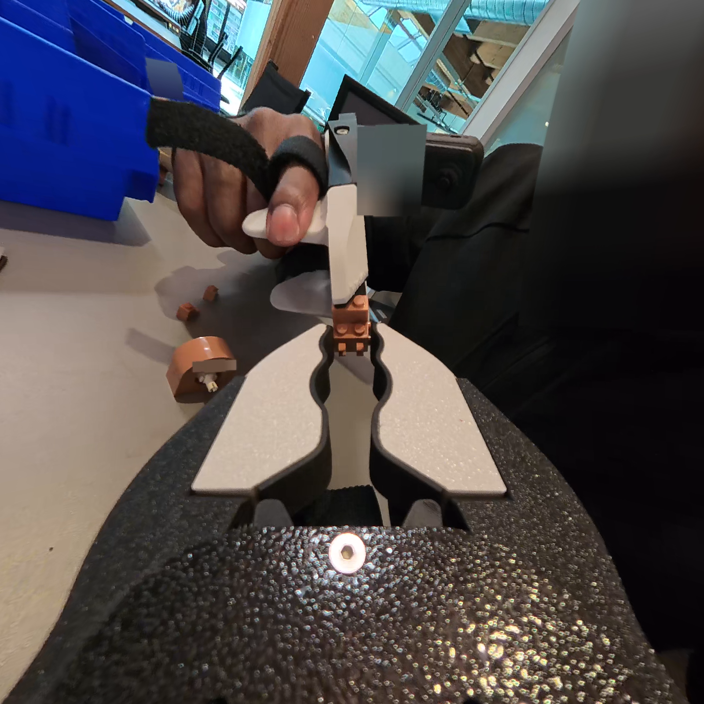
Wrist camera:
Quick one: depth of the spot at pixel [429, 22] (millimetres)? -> Its depth is about 3633 millimetres.
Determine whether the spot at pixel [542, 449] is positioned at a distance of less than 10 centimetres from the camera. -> no
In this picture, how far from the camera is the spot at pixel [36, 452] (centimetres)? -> I'd estimate 11.8 centimetres.
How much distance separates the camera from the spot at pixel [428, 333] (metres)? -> I'd say 0.325 metres.
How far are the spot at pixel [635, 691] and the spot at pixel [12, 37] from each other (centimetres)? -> About 30.4 centimetres apart.
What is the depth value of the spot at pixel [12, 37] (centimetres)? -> Maybe 14.6 centimetres.
